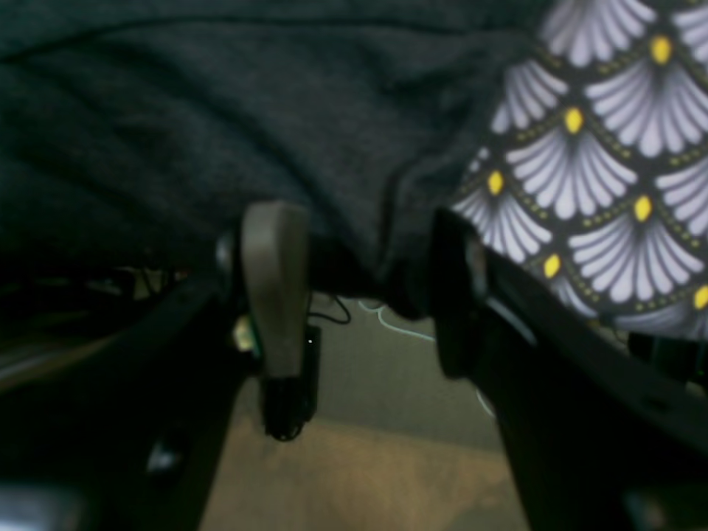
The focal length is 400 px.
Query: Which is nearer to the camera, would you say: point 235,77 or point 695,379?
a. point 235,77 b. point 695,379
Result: a
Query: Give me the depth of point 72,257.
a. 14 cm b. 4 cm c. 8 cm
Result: a
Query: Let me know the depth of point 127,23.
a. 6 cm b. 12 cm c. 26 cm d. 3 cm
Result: b
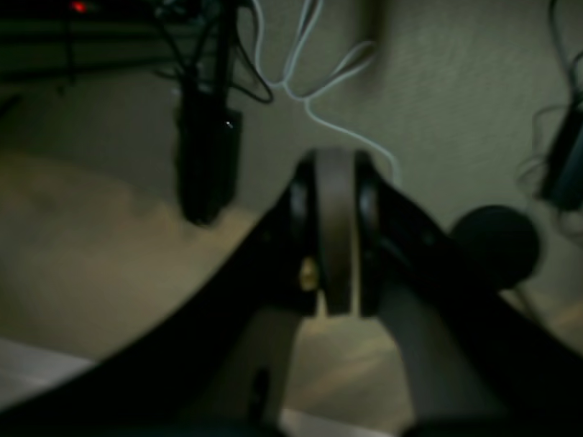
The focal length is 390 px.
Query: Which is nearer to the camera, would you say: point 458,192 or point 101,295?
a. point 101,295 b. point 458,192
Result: b
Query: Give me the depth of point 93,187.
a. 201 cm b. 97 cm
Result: b
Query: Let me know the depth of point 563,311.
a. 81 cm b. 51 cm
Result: a
